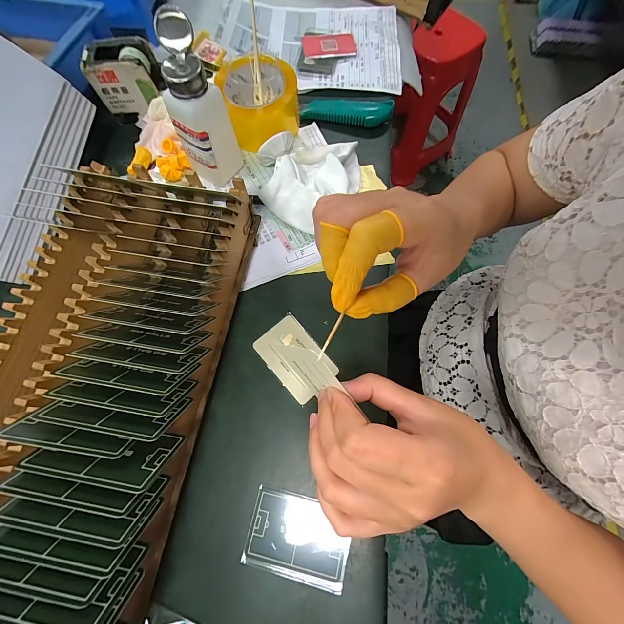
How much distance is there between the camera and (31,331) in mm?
258

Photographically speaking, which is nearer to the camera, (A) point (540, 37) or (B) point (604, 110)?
(B) point (604, 110)

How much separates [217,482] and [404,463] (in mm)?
202

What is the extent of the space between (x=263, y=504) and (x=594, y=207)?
0.353 m

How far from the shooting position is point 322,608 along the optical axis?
0.783 feet

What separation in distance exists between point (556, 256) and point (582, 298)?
0.037 meters

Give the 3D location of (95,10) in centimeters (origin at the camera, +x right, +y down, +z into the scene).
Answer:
(-28.4, -39.5, 37.7)

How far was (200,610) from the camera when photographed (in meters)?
0.236

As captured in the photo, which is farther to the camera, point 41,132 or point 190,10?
point 190,10

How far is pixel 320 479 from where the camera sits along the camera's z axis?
0.166 m

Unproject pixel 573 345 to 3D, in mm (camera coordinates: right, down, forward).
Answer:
(204, 26, 224)

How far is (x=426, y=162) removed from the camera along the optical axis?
4.217 feet

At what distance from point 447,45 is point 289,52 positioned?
744 millimetres

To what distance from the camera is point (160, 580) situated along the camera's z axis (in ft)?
0.802

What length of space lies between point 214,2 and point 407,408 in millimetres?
725

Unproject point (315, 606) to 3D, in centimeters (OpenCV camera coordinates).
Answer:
(0.3, 24.4, 23.9)

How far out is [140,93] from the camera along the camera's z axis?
1.253 ft

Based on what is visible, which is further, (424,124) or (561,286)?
(424,124)

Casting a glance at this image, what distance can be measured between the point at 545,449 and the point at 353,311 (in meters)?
0.195

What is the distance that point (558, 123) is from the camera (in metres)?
0.248

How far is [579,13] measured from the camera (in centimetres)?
152.9

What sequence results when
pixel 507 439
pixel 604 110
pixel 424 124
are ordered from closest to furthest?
pixel 604 110 < pixel 507 439 < pixel 424 124

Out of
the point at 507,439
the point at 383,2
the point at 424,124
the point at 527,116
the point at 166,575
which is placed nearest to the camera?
the point at 166,575
